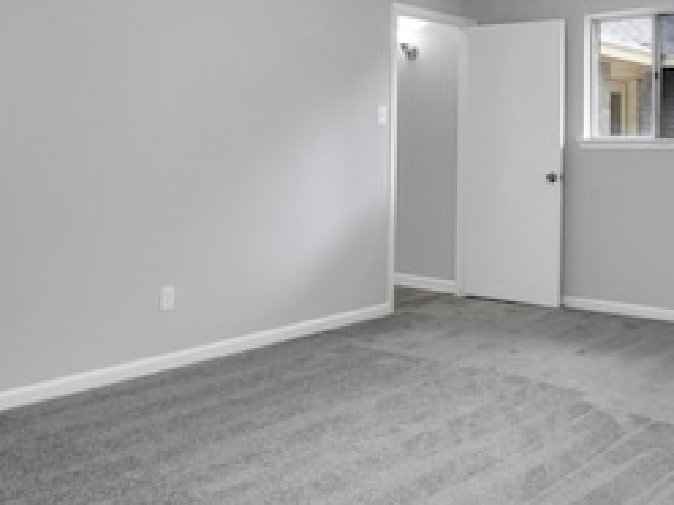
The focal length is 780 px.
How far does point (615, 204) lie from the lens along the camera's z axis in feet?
16.7

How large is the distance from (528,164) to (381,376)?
7.22 ft

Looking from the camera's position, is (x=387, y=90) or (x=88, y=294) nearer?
(x=88, y=294)

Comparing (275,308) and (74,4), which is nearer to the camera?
(74,4)

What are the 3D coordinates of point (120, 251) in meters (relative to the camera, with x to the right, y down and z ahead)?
(-1.01, -0.04, 4.16)

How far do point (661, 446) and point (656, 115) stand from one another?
2.74 metres

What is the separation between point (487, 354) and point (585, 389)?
0.78 m

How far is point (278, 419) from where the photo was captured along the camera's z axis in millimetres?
3553

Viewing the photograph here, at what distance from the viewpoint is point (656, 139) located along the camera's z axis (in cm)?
487

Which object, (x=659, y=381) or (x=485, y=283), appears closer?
(x=659, y=381)

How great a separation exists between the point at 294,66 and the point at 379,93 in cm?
70

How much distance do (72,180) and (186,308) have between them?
899 millimetres

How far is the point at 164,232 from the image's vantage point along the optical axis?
4294 mm

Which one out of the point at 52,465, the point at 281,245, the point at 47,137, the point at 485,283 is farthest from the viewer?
the point at 485,283

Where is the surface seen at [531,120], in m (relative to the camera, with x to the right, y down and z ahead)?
(1.41, -0.95, 5.44)

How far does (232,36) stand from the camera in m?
4.43

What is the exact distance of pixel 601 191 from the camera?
517 centimetres

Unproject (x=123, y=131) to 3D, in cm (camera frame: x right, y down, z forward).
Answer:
(-101, -62, 409)

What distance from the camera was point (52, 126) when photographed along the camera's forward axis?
3.87 metres

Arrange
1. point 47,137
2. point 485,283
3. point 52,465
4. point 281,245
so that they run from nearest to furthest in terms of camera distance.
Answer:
point 52,465 → point 47,137 → point 281,245 → point 485,283

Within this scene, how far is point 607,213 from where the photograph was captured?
5.15 metres

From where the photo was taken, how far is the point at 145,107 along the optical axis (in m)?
4.15

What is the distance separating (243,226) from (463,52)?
7.66 ft
